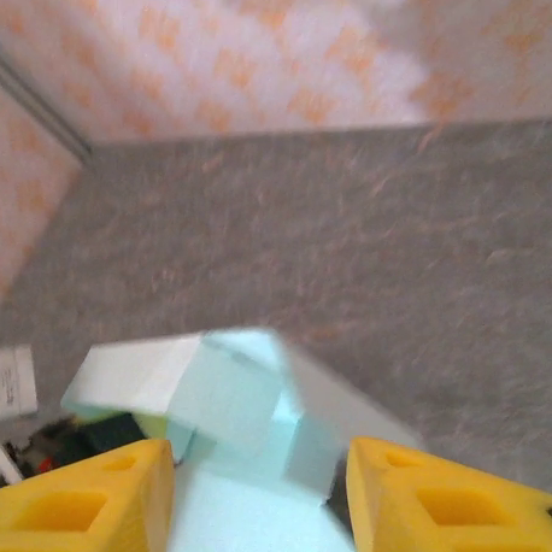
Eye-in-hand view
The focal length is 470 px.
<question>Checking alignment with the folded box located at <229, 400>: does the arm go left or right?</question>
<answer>Left</answer>
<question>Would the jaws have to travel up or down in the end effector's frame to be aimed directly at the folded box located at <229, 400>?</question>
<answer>Down</answer>
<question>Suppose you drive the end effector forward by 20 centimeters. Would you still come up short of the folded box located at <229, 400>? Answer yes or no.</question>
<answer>No</answer>
